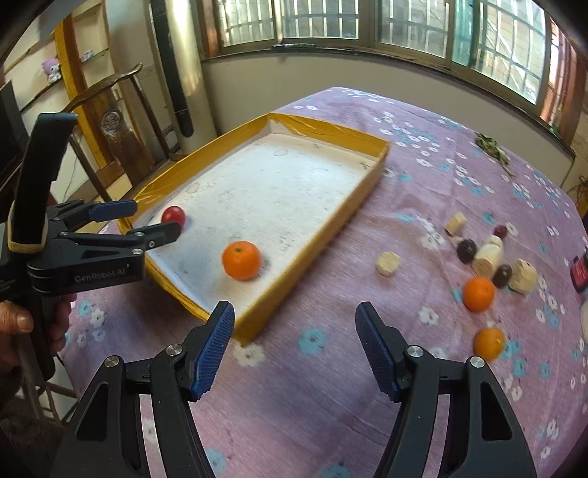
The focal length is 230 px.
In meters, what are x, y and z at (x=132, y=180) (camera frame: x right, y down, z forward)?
(-0.683, -0.254, 0.769)

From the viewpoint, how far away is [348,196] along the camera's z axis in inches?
8.25

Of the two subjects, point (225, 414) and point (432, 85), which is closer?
point (225, 414)

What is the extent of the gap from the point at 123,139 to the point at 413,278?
1021mm

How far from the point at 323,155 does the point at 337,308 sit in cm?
23.9

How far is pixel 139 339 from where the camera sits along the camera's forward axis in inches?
6.51

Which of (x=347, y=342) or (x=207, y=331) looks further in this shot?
(x=347, y=342)

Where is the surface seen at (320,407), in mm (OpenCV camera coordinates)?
(20, 121, 132)

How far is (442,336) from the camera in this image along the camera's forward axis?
0.513 feet

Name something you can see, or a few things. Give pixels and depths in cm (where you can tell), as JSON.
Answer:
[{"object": "orange", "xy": [242, 260], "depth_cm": 18.7}, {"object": "red tomato", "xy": [174, 215]}]

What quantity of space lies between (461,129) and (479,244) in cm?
43.4

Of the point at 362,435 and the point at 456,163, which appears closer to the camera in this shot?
the point at 362,435

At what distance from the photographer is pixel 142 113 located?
140.3 cm

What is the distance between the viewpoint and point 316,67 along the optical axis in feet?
3.64

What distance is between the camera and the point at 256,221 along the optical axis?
9.87 inches

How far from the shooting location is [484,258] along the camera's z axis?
0.17 m

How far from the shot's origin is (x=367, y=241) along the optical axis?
22.7 cm

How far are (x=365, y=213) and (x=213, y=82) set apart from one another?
2.01 meters
